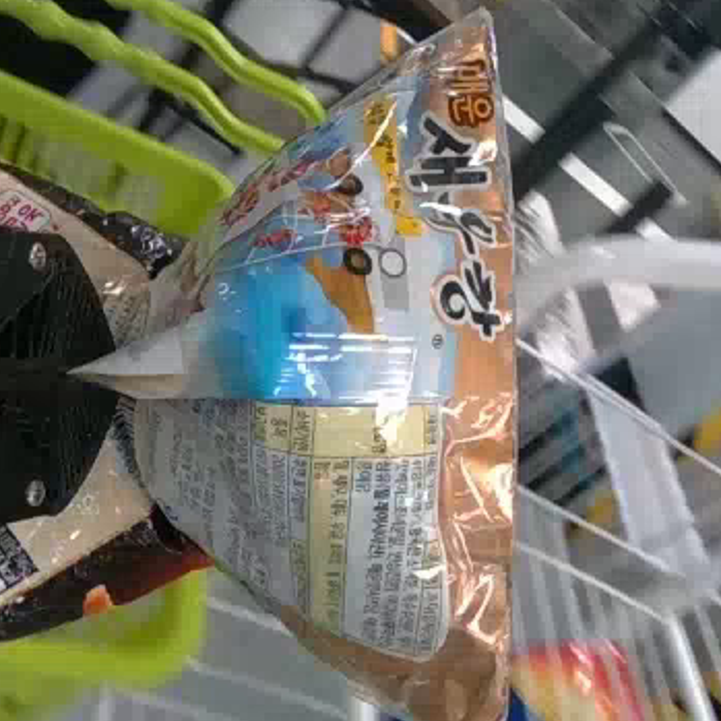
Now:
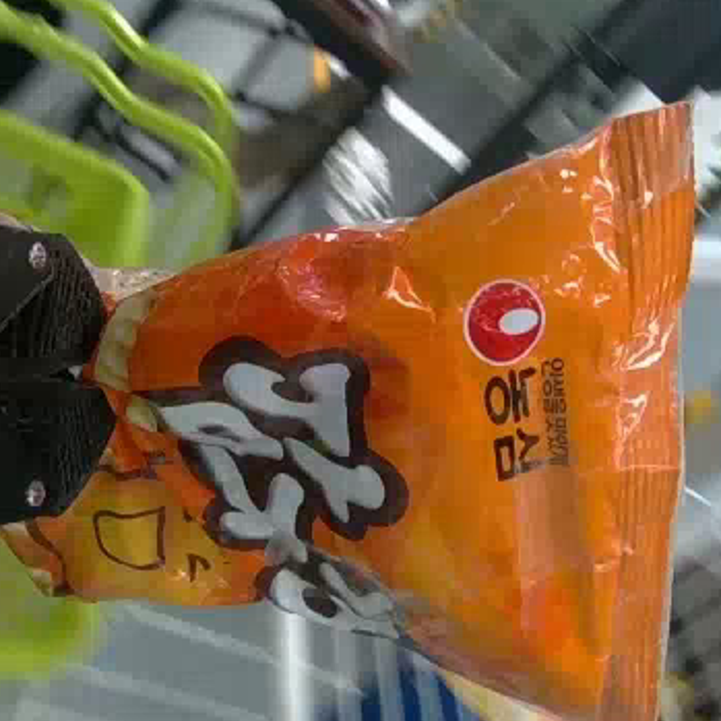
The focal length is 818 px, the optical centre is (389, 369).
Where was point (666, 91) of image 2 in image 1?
out of view
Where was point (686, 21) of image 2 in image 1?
out of view
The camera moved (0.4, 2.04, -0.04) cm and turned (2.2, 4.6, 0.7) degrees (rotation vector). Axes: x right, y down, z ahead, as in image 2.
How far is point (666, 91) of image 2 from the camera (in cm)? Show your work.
Match in image 1: out of view, so can't triangulate
Depth by eye: about 173.2 cm
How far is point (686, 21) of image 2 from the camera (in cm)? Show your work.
Match in image 1: out of view, so can't triangulate
Depth by eye: about 169.5 cm
